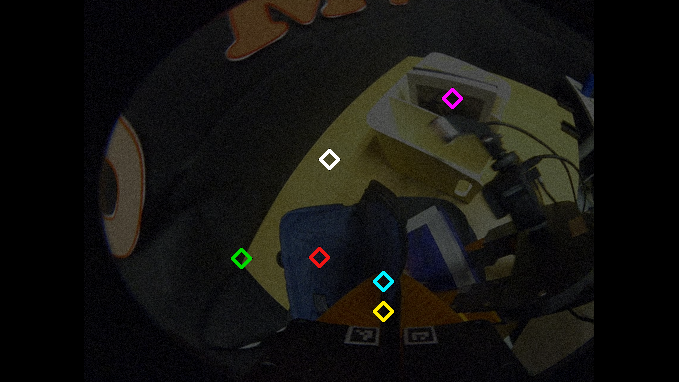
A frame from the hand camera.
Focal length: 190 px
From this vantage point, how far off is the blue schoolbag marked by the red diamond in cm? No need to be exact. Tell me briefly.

36 centimeters.

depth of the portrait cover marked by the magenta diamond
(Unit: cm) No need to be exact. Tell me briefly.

25 centimeters or so.

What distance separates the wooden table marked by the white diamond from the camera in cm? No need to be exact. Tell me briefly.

It's about 56 centimeters away.

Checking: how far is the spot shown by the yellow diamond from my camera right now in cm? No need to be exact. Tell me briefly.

About 8 centimeters.

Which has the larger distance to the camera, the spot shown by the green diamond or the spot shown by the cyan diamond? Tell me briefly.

I'd go with the spot shown by the green diamond.

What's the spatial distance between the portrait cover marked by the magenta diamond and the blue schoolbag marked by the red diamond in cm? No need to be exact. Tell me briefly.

approx 42 centimeters

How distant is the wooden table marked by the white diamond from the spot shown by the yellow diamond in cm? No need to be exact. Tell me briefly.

About 51 centimeters, straight-line.

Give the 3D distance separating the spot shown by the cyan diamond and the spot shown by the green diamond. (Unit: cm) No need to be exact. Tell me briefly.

Approximately 62 centimeters.

